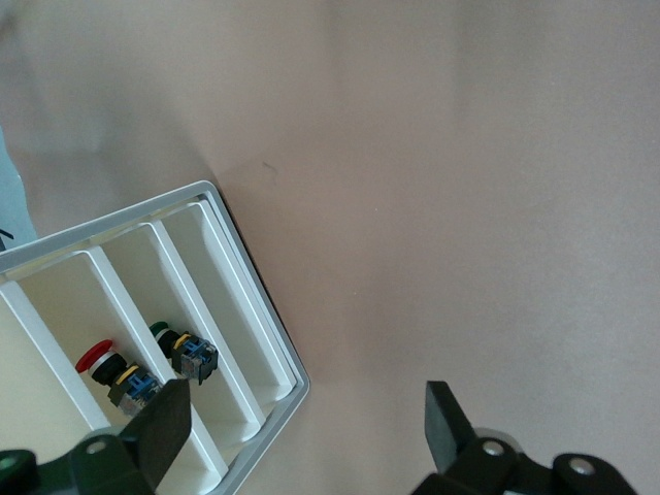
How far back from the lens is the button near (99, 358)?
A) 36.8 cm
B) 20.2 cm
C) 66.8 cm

A) 36.8 cm

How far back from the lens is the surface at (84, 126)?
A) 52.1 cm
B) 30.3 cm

A) 52.1 cm

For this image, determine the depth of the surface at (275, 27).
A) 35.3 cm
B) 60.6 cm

A) 35.3 cm

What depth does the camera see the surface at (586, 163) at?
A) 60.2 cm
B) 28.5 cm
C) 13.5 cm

B) 28.5 cm

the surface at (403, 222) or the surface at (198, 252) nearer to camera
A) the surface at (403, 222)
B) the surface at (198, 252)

A) the surface at (403, 222)

